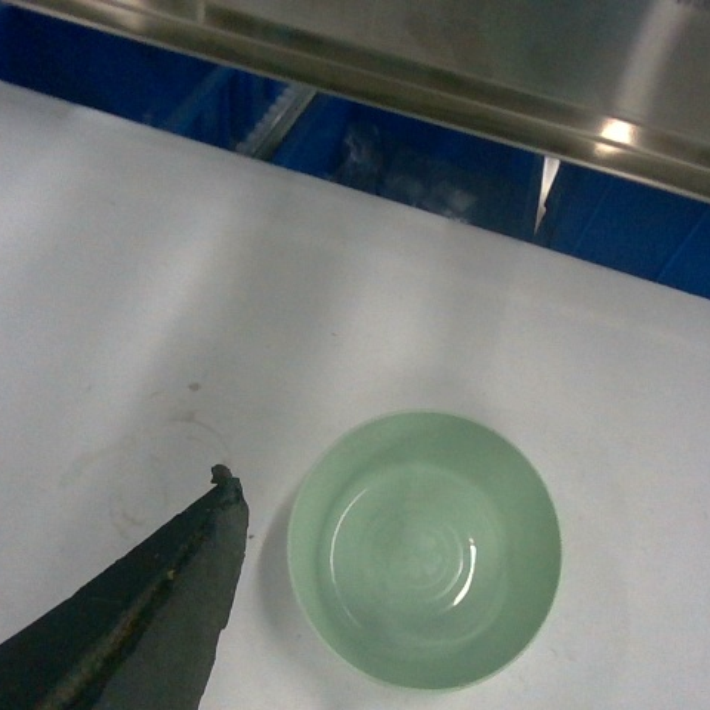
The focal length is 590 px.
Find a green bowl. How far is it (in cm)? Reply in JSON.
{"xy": [425, 549], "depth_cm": 29.4}
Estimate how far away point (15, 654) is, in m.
0.062
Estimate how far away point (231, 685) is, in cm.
25.0
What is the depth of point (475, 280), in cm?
38.4
